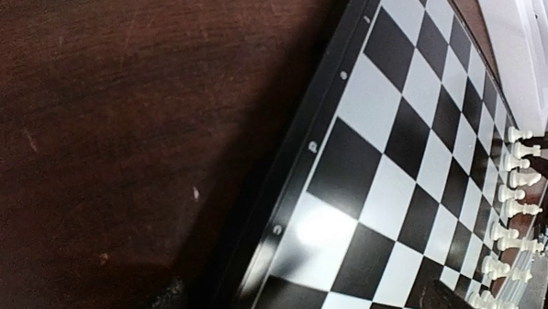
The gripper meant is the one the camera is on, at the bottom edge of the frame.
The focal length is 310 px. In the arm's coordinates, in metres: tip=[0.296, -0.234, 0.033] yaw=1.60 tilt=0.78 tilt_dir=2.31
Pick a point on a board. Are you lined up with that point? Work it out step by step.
Board: at (386, 207)
Spot straight below the gripper: (286, 289)
Offset right in the picture ≈ 0.055 m
Offset up in the picture ≈ 0.023 m
Picture right, in the arm's axes = (cos(yaw), sin(yaw)) = (cos(1.60), sin(1.60)) = (-0.029, 1.000)
Picture up, in the arm's axes = (-sin(yaw), cos(yaw)) = (-1.000, -0.029)
Move = offset right × picture right + offset up × picture up = 0.055 × (-0.029, 1.000) + 0.023 × (-1.000, -0.029) = (-0.025, 0.054) m
New position = tip + move = (0.296, -0.234) + (-0.025, 0.054) = (0.271, -0.180) m
Length of the move = √((-0.025)² + 0.054²) = 0.060 m
Lined up (within 0.02 m)? 0.060 ≥ 0.02, so no
